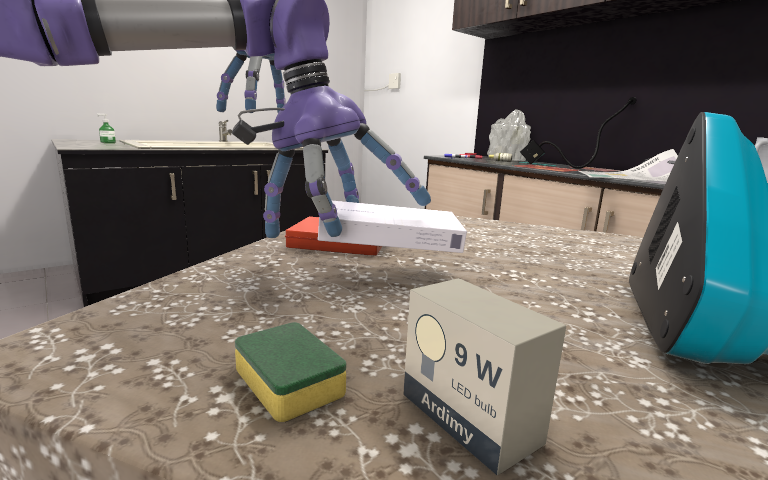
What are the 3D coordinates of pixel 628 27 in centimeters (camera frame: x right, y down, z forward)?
(123.0, -106.9, 211.8)

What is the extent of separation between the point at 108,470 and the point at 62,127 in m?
3.051

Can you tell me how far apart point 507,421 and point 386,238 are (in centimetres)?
34.5

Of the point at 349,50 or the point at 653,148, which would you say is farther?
the point at 349,50

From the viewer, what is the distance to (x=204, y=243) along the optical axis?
2457 millimetres

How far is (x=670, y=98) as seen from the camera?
2018mm

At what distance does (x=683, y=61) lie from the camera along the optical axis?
1959 mm

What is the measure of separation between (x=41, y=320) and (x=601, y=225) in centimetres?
267.5

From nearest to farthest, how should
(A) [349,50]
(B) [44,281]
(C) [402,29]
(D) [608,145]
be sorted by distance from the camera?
(D) [608,145] → (B) [44,281] → (C) [402,29] → (A) [349,50]

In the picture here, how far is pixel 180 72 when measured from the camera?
2.931 meters

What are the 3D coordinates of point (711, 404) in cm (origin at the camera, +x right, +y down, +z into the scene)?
(28.9, 14.5, 37.1)

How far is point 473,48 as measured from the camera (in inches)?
113.64

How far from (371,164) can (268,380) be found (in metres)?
3.719

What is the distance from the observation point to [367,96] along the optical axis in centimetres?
386.6

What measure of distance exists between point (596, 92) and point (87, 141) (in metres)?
2.946

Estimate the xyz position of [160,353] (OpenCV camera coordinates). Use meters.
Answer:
(-0.218, 0.111, 0.410)

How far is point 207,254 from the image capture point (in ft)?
8.147

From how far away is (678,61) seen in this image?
1974mm

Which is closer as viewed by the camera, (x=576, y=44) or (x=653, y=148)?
(x=653, y=148)

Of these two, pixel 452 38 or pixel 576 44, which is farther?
pixel 452 38

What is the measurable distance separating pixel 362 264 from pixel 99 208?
77.73 inches

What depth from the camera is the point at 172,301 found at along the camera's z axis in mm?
526

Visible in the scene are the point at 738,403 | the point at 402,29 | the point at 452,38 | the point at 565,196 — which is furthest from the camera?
the point at 402,29
